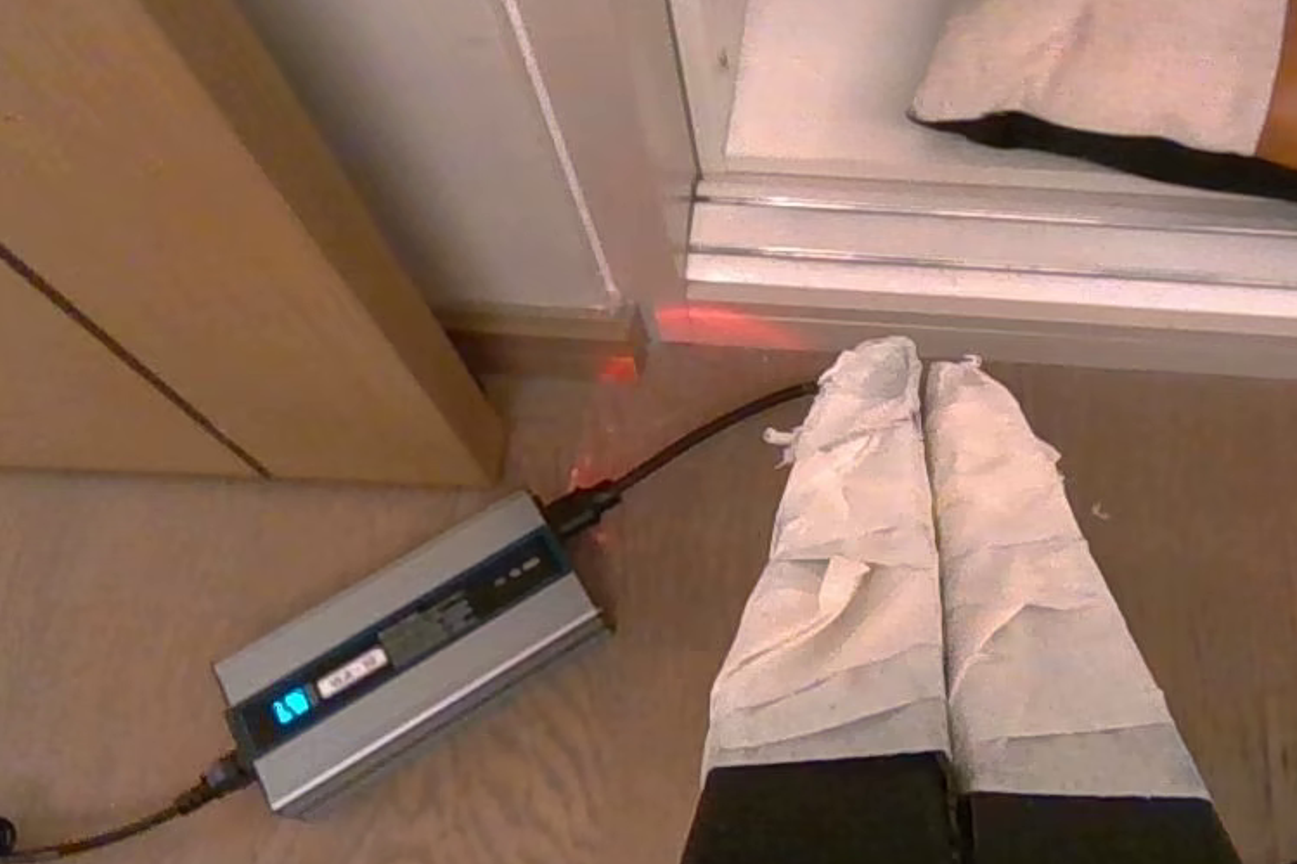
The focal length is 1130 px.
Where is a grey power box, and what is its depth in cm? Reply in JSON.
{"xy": [473, 612], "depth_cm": 67.2}
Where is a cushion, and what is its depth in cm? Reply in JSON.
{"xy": [1258, 19], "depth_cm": 66.2}
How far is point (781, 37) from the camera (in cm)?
83.0
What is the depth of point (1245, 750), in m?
0.678
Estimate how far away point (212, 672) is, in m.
0.714
